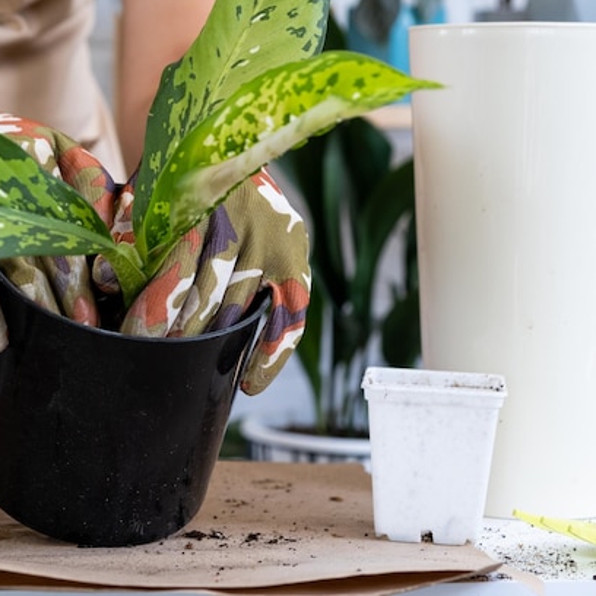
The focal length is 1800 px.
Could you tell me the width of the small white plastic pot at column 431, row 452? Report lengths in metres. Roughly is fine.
0.07 metres
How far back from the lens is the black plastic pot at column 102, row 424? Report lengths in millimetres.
921 millimetres
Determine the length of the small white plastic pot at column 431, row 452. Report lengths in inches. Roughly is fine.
4 inches
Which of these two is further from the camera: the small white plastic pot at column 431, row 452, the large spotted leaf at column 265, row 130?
The small white plastic pot
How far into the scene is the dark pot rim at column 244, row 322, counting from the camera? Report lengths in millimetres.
935 millimetres
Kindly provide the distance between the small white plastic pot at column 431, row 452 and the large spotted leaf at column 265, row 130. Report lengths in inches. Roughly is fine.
10 inches
